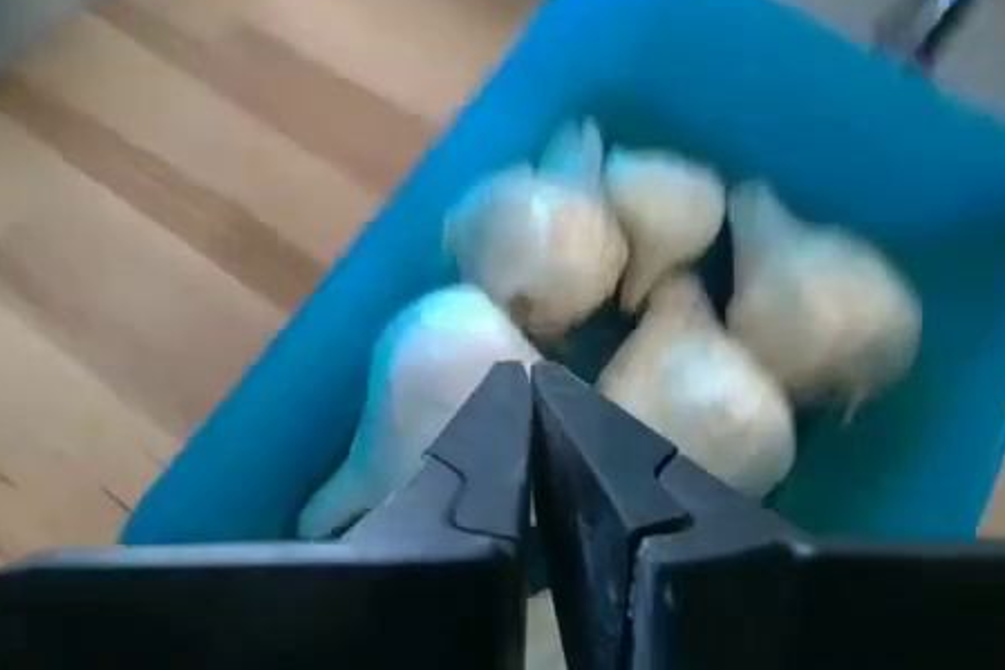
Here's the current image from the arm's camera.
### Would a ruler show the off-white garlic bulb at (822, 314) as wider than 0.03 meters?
Yep

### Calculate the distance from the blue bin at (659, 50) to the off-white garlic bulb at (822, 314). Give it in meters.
0.078 meters

